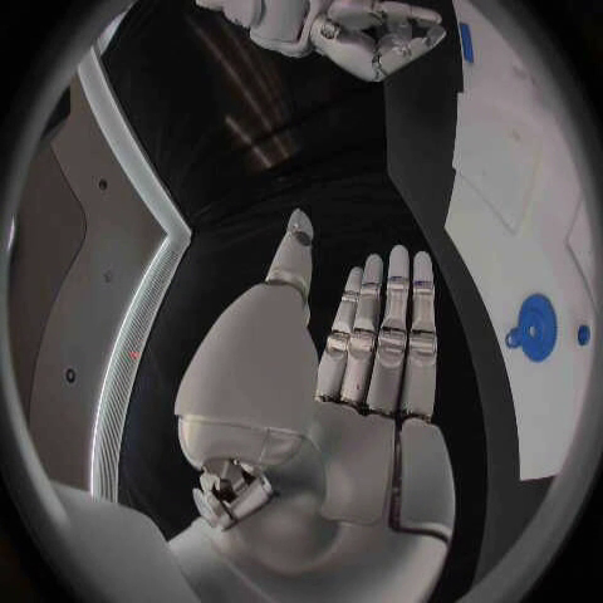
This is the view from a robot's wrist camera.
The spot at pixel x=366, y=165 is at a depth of 39.6 inches.
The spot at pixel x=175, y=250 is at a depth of 53.0 inches.
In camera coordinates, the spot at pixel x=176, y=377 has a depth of 31.8 inches.
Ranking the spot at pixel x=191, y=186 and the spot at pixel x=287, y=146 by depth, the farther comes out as the spot at pixel x=191, y=186.
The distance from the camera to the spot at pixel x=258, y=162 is 41.9 inches.
